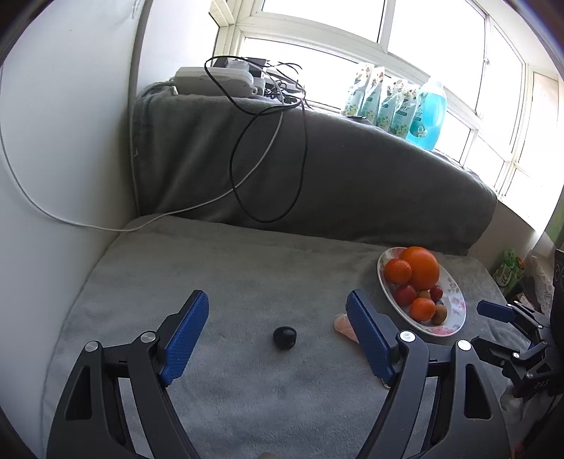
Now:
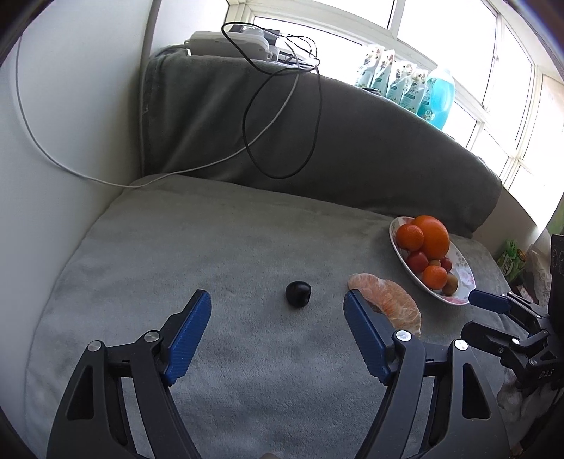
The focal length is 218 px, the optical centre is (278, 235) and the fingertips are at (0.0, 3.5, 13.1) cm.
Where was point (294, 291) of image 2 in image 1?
[281, 335]
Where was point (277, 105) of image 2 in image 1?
[263, 146]
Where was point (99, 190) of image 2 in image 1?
[96, 234]
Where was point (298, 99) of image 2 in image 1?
[284, 138]
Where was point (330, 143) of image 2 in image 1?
[317, 180]
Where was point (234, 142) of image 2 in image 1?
[222, 184]
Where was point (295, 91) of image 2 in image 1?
[280, 130]
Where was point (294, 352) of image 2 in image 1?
[280, 391]
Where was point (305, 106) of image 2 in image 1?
[291, 145]
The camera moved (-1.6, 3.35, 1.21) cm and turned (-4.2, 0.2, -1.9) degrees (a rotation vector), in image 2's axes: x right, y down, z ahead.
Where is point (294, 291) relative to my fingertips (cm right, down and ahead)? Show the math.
Same point in image 1: (281, 335)
Lens distortion: too large to triangulate
Estimated depth ≈ 19.0 cm
Right of the camera ≈ 1.5 cm
Down from the camera ≈ 5.0 cm
From the fingertips = (right, down, depth) - fingertips = (1.5, 5.0, 19.0) - (0.0, 3.5, 13.1) = (1.5, 1.5, 5.9) cm
Between the fingers? no
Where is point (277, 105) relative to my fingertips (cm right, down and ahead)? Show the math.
Same point in image 1: (263, 146)
Lens distortion: too large to triangulate
Estimated depth ≈ 26.4 cm
Right of the camera ≈ -0.1 cm
Down from the camera ≈ -17.9 cm
From the fingertips = (right, down, depth) - fingertips = (-0.1, -17.9, 26.4) - (0.0, 3.5, 13.1) = (-0.1, -21.4, 13.3) cm
Between the fingers? no
